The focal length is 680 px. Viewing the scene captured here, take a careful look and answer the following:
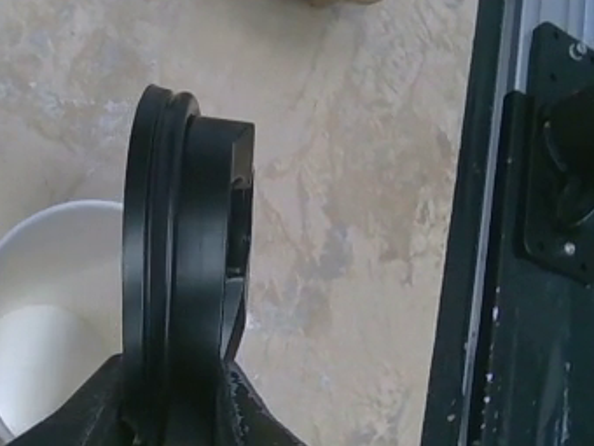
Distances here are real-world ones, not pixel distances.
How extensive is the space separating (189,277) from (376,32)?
0.39 metres

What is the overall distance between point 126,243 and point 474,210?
0.39 m

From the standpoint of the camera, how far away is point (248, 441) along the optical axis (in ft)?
0.31

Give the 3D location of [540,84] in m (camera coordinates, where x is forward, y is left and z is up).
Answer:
(0.531, -0.177, 0.101)

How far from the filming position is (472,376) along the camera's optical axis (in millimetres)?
431

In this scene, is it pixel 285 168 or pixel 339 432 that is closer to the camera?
pixel 339 432

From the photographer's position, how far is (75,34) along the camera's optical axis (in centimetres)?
35.5

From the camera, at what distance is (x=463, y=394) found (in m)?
0.42

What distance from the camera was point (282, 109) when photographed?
0.41m

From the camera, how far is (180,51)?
38.6 centimetres

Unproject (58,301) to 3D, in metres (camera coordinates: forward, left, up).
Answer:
(0.304, 0.111, -0.036)

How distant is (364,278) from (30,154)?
0.660ft

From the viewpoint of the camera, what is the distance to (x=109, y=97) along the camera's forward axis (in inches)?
13.93

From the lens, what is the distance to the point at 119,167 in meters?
0.34

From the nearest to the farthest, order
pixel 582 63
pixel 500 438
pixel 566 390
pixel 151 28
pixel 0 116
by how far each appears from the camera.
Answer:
pixel 0 116 < pixel 151 28 < pixel 500 438 < pixel 566 390 < pixel 582 63

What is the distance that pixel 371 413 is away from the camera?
38.3cm

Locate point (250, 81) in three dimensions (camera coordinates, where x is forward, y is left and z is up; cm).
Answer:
(40.7, 2.8, 8.3)

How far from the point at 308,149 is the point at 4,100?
17.6cm

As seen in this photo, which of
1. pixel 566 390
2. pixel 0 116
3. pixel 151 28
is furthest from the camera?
pixel 566 390

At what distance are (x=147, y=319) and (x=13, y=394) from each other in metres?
0.20

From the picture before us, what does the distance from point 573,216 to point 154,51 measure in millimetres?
309

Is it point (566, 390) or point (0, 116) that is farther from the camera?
point (566, 390)
